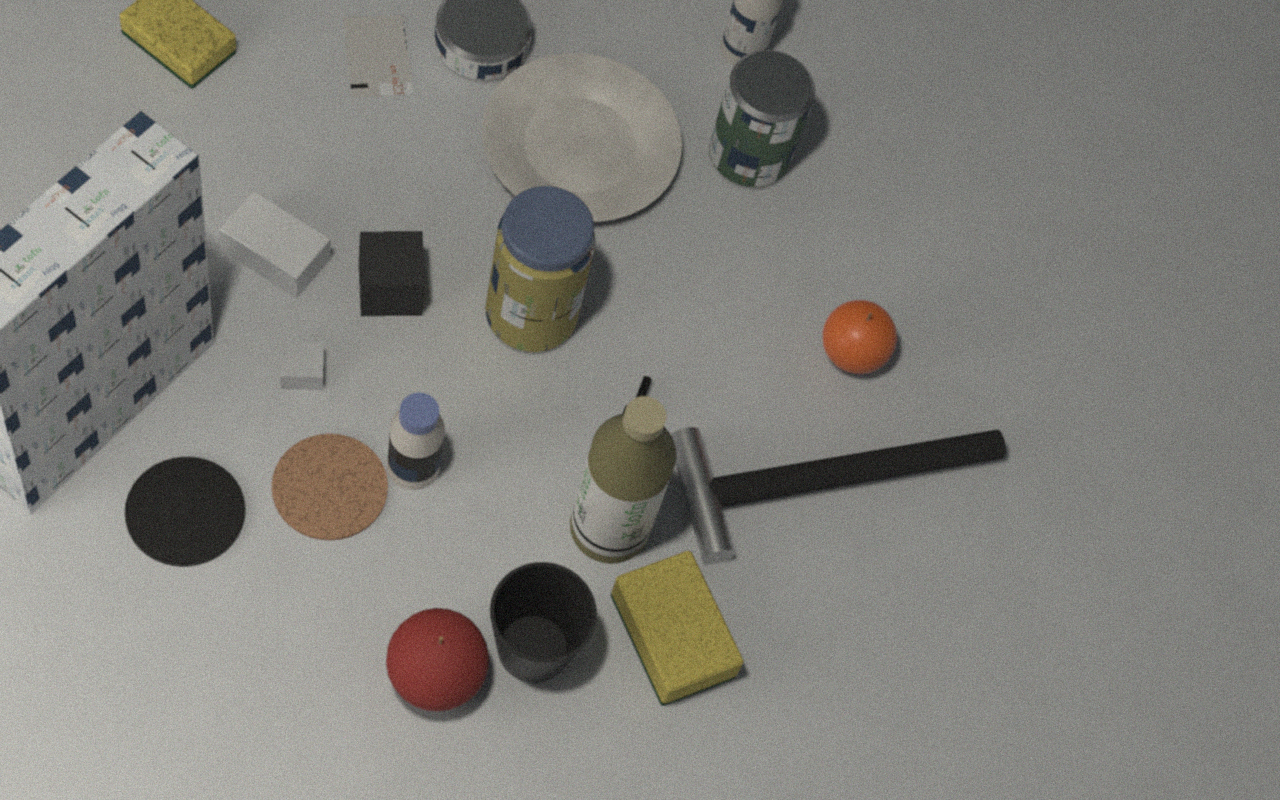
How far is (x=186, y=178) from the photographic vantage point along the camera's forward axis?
1480 mm

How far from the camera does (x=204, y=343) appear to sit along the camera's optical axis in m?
1.701

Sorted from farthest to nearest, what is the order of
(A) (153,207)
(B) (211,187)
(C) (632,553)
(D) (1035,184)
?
(D) (1035,184)
(B) (211,187)
(C) (632,553)
(A) (153,207)

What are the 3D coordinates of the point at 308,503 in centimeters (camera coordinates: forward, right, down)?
(166.2, -26.1, 8.1)

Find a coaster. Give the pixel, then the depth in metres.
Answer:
(185, 511), 1.645 metres

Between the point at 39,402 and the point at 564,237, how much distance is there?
1.354 feet

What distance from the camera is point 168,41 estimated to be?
181.1 centimetres

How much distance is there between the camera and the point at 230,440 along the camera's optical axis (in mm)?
1682

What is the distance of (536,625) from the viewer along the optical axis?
5.391 feet

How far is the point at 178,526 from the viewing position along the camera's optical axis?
163.8 centimetres

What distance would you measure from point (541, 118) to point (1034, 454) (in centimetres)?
51.7

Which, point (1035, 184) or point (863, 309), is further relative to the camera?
point (1035, 184)

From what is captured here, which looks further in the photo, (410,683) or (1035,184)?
(1035,184)

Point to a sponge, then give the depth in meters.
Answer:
(179, 37), 1.814 meters

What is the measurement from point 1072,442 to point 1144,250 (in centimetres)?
21.5

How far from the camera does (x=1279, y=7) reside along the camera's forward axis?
2.044 metres

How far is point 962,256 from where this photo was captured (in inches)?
73.25

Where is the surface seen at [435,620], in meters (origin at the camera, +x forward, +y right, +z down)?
(1.566, -0.152, 0.163)

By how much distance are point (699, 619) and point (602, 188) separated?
416 mm
